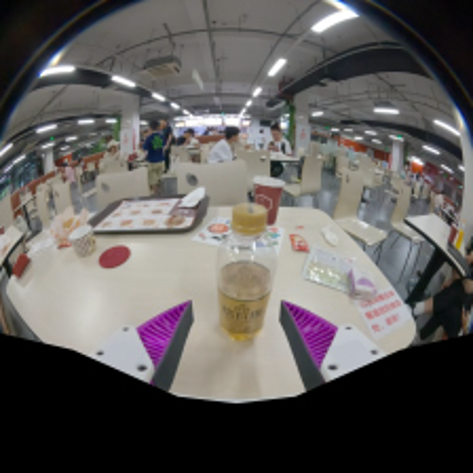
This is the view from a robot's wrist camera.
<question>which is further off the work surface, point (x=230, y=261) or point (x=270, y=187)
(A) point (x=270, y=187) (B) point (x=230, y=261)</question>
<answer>B</answer>
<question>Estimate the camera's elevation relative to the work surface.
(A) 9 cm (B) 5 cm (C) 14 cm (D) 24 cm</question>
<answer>D</answer>
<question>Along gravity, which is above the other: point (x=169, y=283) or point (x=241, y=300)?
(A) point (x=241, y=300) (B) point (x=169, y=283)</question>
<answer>A</answer>
